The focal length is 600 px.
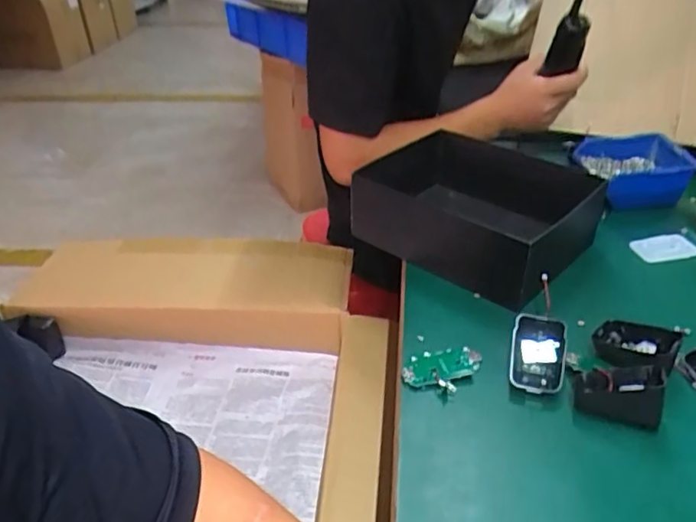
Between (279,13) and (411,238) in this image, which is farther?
(279,13)

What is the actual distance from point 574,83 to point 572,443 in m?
0.470

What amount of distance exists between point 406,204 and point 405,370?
18.4cm

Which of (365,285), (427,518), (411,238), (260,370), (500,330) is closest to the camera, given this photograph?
(427,518)

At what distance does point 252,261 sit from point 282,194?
1.009m

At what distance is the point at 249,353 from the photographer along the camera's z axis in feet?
2.743

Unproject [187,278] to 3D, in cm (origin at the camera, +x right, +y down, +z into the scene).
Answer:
(-23.0, 2.6, 85.5)

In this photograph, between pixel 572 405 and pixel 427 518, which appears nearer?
pixel 427 518

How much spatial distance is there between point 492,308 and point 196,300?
0.414m

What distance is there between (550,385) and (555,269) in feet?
0.650

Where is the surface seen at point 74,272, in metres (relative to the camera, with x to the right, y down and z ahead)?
(-0.406, 0.018, 0.886)

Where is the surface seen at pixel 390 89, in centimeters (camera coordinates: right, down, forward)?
(5.3, -21.4, 74.6)

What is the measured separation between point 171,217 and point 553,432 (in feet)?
5.067

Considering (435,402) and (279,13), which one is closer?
(435,402)

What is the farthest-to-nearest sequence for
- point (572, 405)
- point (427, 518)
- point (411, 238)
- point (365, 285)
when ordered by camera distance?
1. point (365, 285)
2. point (411, 238)
3. point (572, 405)
4. point (427, 518)

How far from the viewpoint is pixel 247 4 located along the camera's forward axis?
139.8 centimetres

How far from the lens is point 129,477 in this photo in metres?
0.309

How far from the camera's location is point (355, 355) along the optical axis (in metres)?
0.730

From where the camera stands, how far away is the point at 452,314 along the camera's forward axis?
23.69 inches

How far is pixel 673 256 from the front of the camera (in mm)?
677

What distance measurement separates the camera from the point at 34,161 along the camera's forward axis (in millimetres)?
1947

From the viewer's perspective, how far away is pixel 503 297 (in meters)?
0.612

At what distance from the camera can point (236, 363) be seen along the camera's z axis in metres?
0.835
